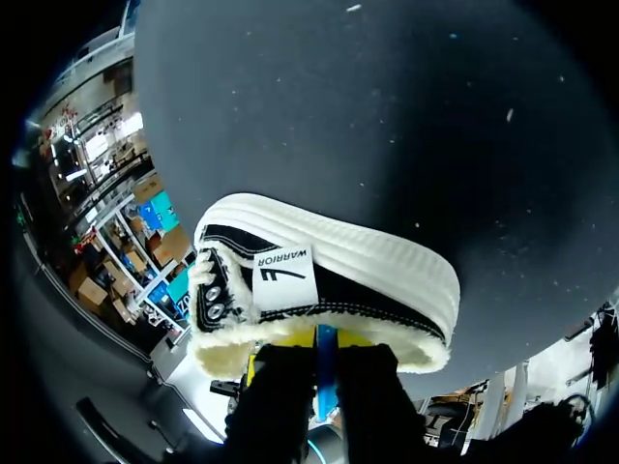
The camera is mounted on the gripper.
Q: When you look at this photo, can you tell me which of the two, the spot at pixel (232, 127) or the spot at pixel (416, 131), is positioned farther away from the camera that took it?
A: the spot at pixel (232, 127)
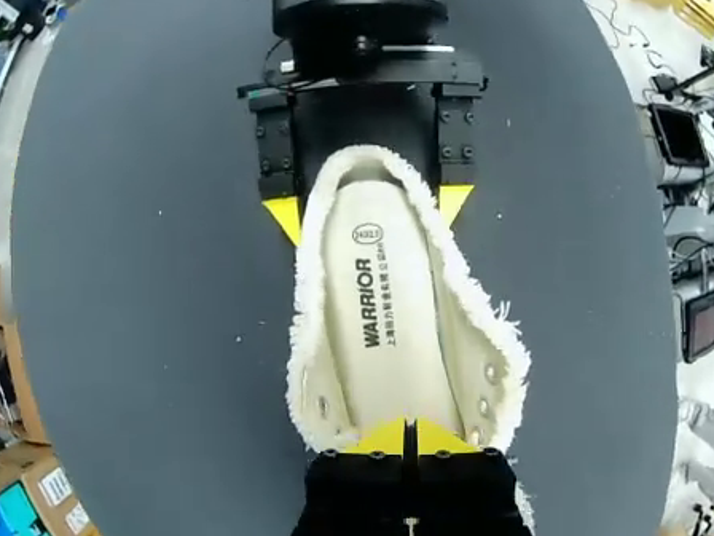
Q: When you look at this photo, can you tell me which of the two, the spot at pixel (440, 244) or the spot at pixel (553, 401), is positioned farther away from the camera that took it?
A: the spot at pixel (553, 401)
